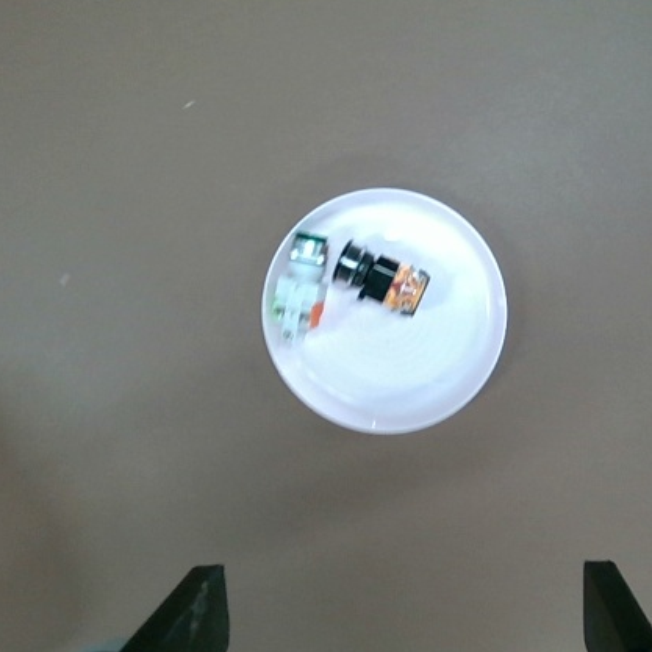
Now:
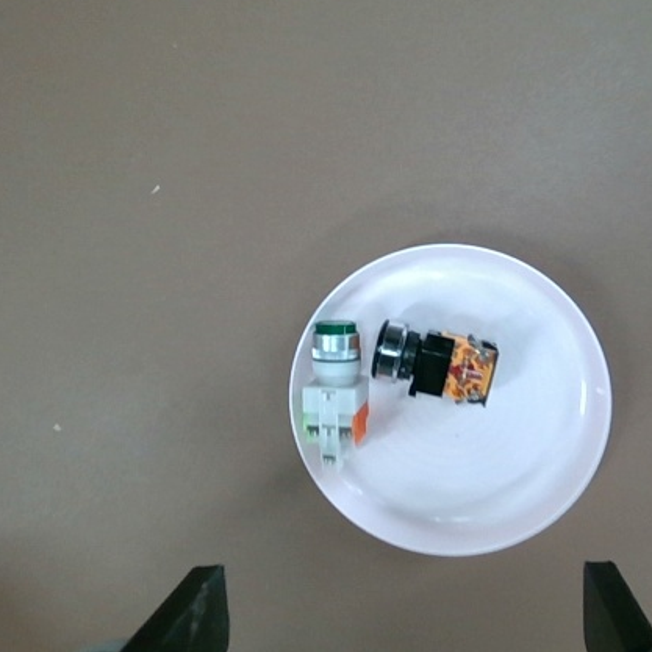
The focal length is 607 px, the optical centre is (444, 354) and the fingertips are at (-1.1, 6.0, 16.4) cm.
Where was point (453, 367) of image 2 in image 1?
[395, 283]
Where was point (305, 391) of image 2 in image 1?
[279, 280]
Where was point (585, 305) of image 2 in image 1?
[499, 257]
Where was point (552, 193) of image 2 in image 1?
[491, 172]
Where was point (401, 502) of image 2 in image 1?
[336, 384]
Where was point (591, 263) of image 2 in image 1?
[510, 229]
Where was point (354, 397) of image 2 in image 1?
[316, 292]
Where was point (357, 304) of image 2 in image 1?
[330, 224]
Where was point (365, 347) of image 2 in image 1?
[330, 258]
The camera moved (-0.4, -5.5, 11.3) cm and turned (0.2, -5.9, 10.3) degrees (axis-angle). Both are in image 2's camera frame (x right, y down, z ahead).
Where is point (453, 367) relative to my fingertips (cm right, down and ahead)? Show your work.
Match in image 1: (395, 283)
Lens distortion: small
Without the rotation = (395, 283) rotated by (-0.2, 5.9, -10.3) degrees = (446, 290)
Shift in y = 290 − 367 = -77 px
Pixels from centre = 290 − 354 = -64 px
Depth = (focal length × move down − pixels from centre × move ahead) / shift = (607 × (-5.5) − (-64) × 11.3) / (-77) = (-3338.5 − (-723.2)) / (-77) = -2615.3 / (-77) = 34.0 cm
Right of the camera = (x − centre x) × depth / focal length = (453 − 444) × 34.0 / 607 = 0.5 cm
Down from the camera = (y − centre y) × depth / focal length = (367 − 354) × 34.0 / 607 = 0.7 cm
From the fingertips = (right, down, depth) − fingertips = (0.5, 0.7, 34.0) − (-1.1, 6.0, 16.4) = (1.6, -5.3, 17.6) cm
Between the fingers? no
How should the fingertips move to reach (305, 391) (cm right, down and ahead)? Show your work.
Match in image 1: (279, 280)
Lens distortion: small
Without the rotation = (279, 280) rotated by (-0.2, 5.9, -10.3) degrees = (334, 308)
Shift in y = 308 − 391 = -83 px
Pixels from centre = 308 − 354 = -46 px
Depth = (focal length × move down − pixels from centre × move ahead) / shift = (607 × (-5.5) − (-46) × 11.3) / (-83) = (-3338.5 − (-519.8)) / (-83) = -2818.7 / (-83) = 34.0 cm
Right of the camera = (x − centre x) × depth / focal length = (305 − 444) × 34.0 / 607 = -7.8 cm
Down from the camera = (y − centre y) × depth / focal length = (391 − 354) × 34.0 / 607 = 2.1 cm
From the fingertips = (right, down, depth) − fingertips = (-7.8, 2.1, 34.0) − (-1.1, 6.0, 16.4) = (-6.7, -3.9, 17.6) cm
Between the fingers? no
